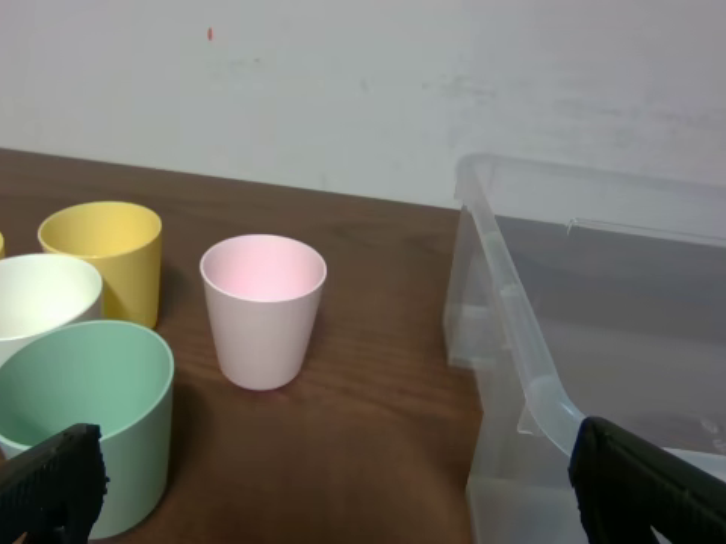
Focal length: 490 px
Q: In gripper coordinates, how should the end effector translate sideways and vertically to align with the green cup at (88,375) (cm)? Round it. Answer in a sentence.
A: It's 12 cm left and 9 cm down in the gripper's frame.
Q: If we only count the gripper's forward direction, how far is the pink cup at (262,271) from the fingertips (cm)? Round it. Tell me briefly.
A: About 24 cm along the axis.
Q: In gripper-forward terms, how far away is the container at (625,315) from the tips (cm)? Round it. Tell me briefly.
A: Around 29 cm forward.
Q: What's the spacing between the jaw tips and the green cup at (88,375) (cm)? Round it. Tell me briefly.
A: Around 20 cm, I'd say.
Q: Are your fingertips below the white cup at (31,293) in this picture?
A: Yes.
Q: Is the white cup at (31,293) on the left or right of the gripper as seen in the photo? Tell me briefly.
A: Looks like left.
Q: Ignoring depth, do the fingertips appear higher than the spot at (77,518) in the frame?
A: Yes.
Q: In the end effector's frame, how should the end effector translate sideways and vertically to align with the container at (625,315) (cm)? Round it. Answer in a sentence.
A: Aligning the claw with the container at (625,315) in gripper coordinates takes 25 cm right and 14 cm down.
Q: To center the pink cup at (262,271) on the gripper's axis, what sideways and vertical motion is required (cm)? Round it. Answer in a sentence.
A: In the gripper's frame, pointing the fingers straight at the pink cup at (262,271) calls for a shift of 5 cm left and 8 cm down.
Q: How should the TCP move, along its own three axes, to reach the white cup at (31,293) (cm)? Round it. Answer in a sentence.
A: The fingertips will meet the white cup at (31,293) after a gripper-frame move of 18 cm left, 7 cm down and 18 cm forward.
